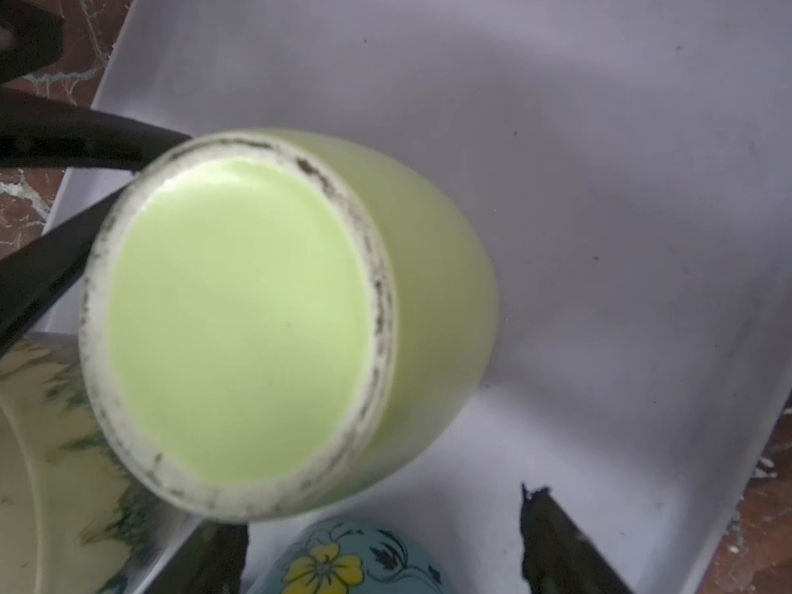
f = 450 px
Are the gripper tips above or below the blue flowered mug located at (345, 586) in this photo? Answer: Above.
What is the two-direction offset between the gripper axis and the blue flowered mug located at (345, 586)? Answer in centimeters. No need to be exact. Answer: Left: 1 cm, then down: 5 cm.
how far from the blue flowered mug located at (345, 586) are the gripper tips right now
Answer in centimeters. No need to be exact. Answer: About 5 cm.
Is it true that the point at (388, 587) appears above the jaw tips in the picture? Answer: No.
